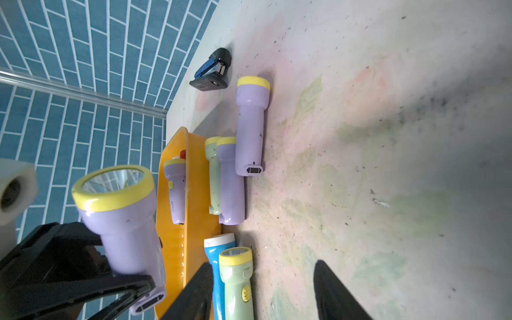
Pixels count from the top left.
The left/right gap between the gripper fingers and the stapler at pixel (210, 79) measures 0.095 m left.
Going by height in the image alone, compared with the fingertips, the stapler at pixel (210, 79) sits higher.
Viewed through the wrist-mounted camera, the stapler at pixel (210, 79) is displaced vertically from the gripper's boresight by 0.072 m up.
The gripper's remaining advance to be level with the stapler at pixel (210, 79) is 0.317 m.
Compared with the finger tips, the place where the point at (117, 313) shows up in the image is lower.
